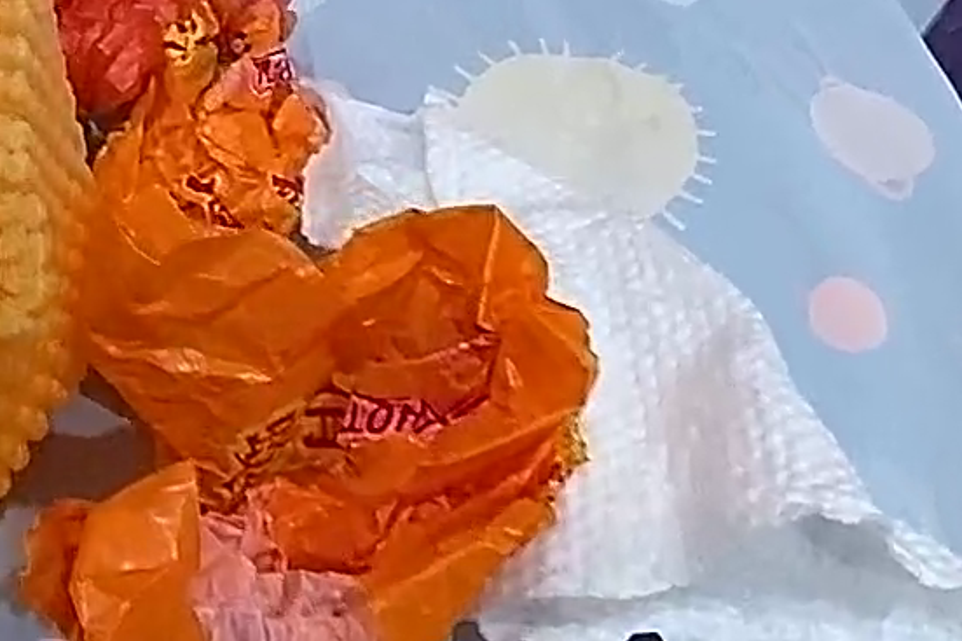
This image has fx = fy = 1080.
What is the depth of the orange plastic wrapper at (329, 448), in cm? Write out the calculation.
Physical size ≈ 6.8 cm
Opposite edges: (133, 413), (558, 490)
Apparent size = √((558 − 133)² + (490 − 413)²) = 432 px
Depth = focal length × physical size ÷ apparent size = 1080 × 6.8 ÷ 432 = 17.0 cm
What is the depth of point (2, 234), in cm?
11.3
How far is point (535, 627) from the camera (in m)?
0.181
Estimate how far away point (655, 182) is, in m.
0.239
